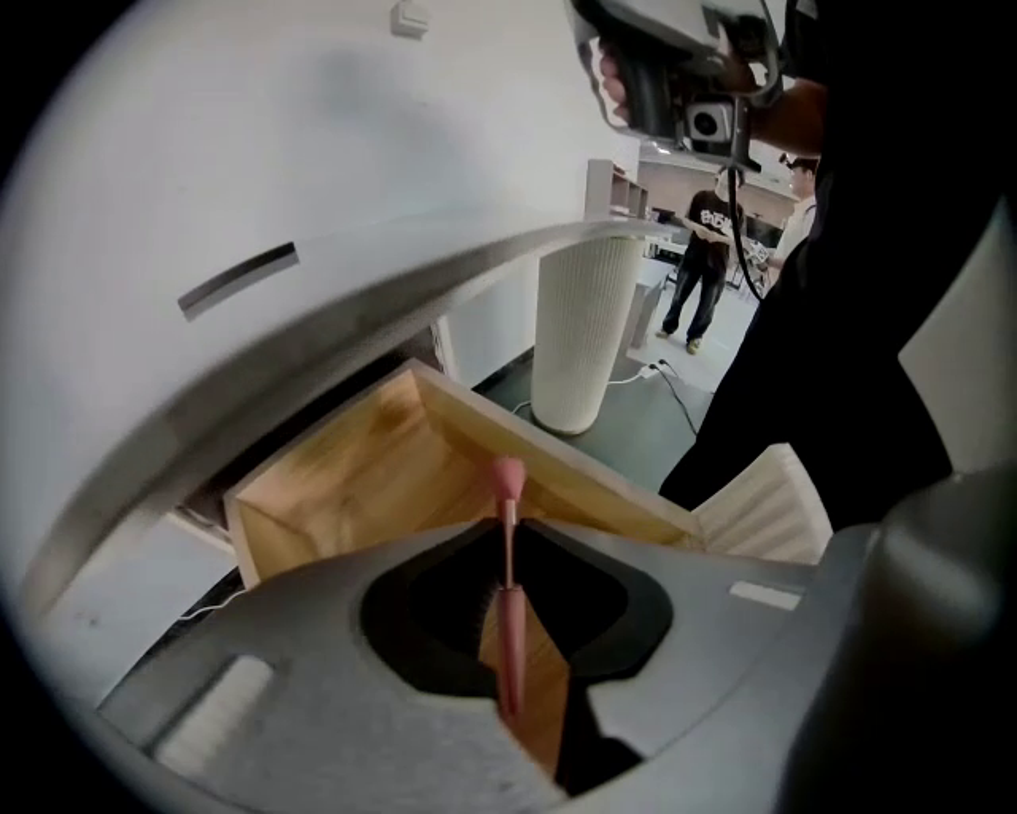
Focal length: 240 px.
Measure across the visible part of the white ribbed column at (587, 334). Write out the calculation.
True size ≈ 24.6 cm
Endpoints: (537, 325), (619, 340)
Size in pixels = √((619 - 537)² + (340 - 325)²) = 83 px
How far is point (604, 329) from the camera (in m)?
0.628
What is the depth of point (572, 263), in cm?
52.2
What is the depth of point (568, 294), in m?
0.588
